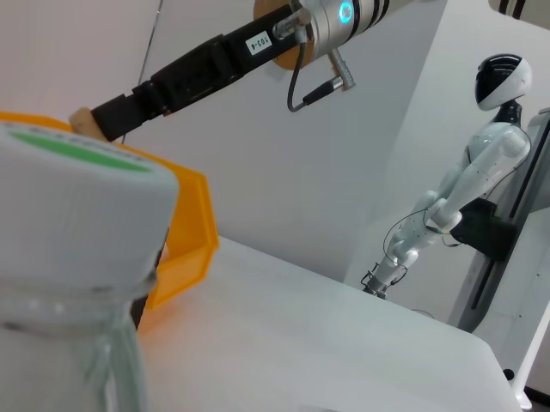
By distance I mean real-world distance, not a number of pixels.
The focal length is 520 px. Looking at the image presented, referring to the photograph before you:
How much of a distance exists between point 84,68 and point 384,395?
20.42 inches

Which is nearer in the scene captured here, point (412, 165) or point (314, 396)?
point (314, 396)

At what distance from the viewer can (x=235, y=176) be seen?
31.81 inches

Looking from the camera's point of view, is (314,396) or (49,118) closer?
(314,396)

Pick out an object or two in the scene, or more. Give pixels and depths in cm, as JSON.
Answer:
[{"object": "cap", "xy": [77, 214], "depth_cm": 7.1}]

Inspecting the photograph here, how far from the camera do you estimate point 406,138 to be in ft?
7.701

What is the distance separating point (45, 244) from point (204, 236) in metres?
0.427

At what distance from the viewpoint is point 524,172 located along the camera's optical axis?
6.073 ft

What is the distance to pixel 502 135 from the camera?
1720 mm

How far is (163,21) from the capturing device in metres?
0.792

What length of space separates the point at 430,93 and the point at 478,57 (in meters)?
0.236

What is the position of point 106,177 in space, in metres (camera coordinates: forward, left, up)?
(0.072, 0.022, 0.004)

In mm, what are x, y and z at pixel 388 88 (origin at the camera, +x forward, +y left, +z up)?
(756, -172, 172)

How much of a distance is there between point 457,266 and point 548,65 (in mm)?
925

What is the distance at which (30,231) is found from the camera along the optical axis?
70mm

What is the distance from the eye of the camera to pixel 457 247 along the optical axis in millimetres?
2152

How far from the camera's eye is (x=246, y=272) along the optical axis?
25.85 inches

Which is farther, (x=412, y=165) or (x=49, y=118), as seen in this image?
(x=412, y=165)
